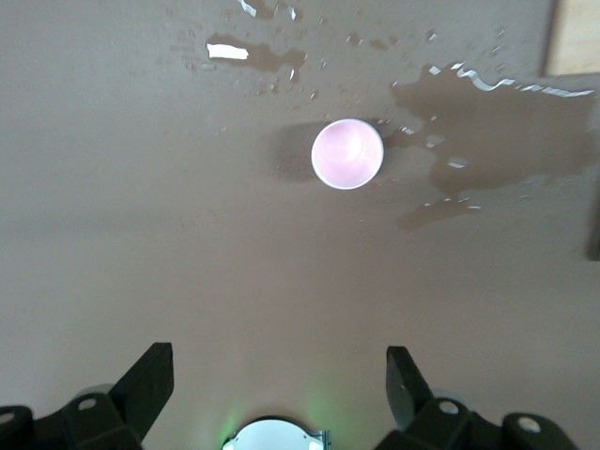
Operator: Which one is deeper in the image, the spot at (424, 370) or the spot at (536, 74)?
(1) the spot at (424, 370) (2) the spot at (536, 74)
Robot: 1
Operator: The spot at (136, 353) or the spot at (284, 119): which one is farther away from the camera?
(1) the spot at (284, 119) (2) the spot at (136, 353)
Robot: 2
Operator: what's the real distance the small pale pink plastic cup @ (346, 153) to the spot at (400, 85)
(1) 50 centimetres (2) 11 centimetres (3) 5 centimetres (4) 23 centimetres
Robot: 2
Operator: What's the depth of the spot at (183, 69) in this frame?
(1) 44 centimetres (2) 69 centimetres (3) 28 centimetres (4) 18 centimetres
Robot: 1
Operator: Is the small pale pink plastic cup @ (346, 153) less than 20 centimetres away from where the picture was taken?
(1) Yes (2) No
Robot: 2
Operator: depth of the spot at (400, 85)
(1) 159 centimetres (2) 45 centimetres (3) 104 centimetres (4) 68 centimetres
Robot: 2
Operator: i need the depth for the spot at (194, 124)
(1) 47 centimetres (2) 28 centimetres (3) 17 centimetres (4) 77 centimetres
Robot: 1
